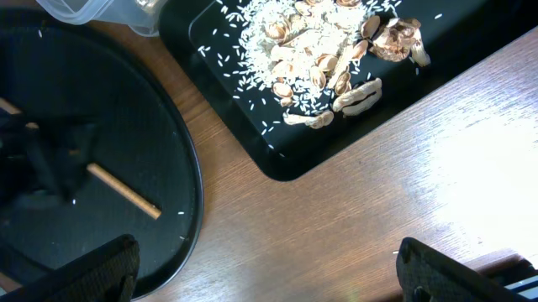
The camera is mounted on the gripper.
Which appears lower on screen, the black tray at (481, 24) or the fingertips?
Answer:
the fingertips
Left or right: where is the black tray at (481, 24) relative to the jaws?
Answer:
right
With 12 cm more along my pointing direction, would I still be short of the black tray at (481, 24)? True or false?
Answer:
true
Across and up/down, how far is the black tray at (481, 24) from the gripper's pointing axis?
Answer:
18.2 cm right, 7.3 cm up
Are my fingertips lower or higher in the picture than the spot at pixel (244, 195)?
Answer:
lower
